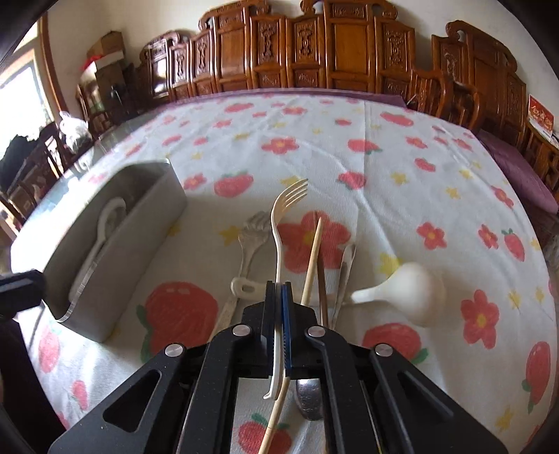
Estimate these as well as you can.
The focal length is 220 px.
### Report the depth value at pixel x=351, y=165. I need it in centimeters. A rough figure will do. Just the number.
26

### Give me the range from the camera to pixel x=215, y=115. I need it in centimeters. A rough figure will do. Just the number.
46

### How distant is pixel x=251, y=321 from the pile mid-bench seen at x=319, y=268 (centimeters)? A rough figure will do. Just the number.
9

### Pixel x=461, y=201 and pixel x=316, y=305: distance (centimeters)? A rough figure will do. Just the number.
23

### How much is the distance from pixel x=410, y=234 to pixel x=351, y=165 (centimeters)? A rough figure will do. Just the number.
12

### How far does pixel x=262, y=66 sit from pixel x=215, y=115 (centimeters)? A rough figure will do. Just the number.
86

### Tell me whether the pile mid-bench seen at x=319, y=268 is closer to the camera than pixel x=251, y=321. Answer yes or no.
no

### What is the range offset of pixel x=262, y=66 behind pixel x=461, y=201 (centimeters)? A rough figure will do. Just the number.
76

